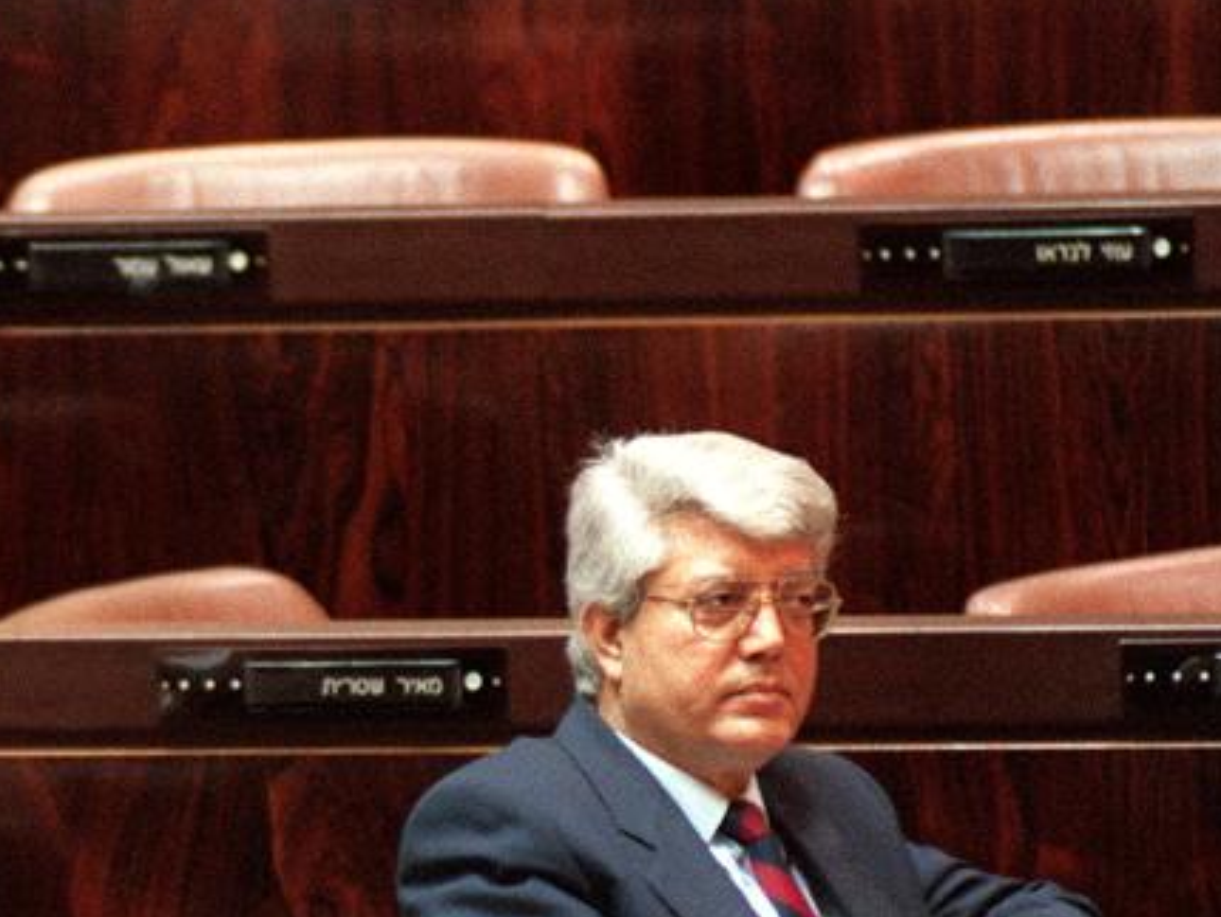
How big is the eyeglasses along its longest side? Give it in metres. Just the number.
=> 0.14
